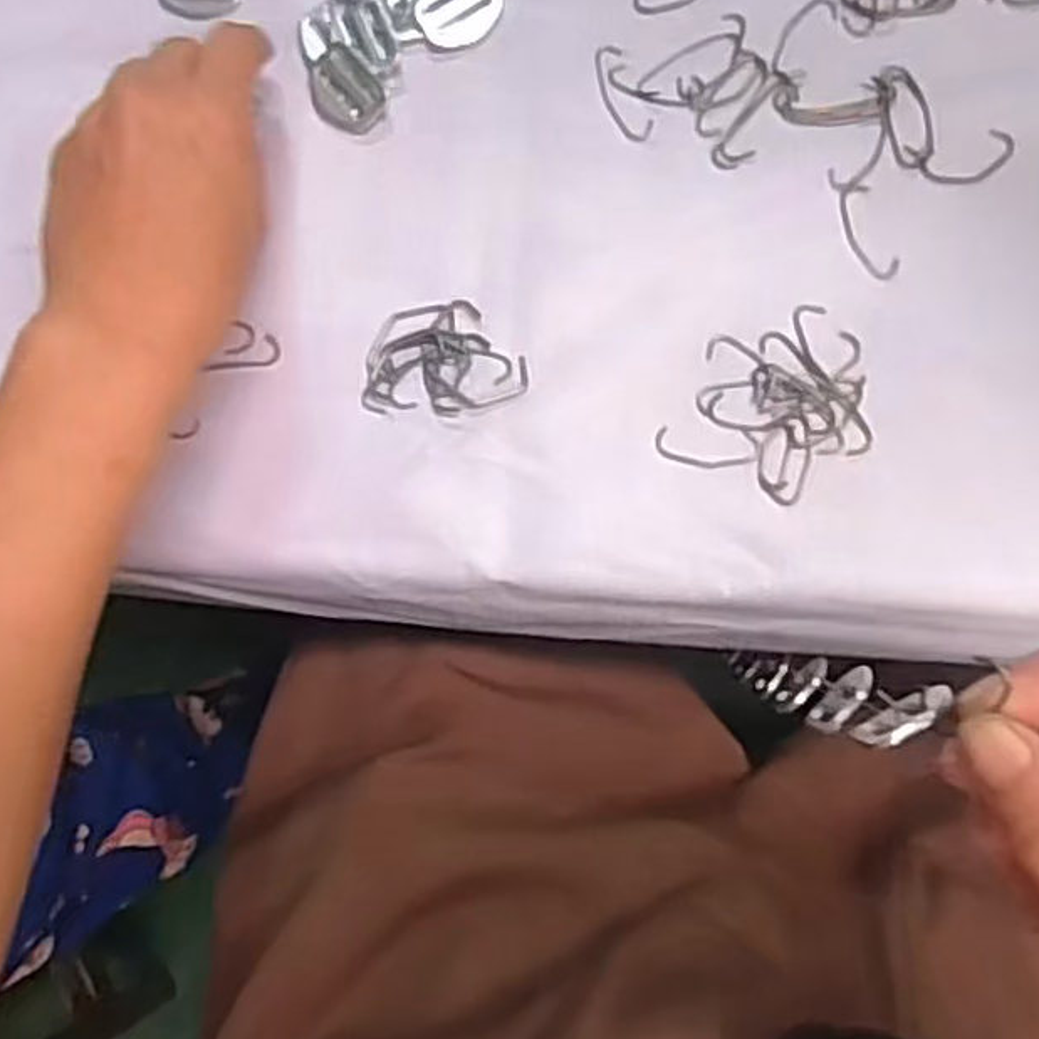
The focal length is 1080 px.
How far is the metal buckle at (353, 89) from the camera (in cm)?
41.1
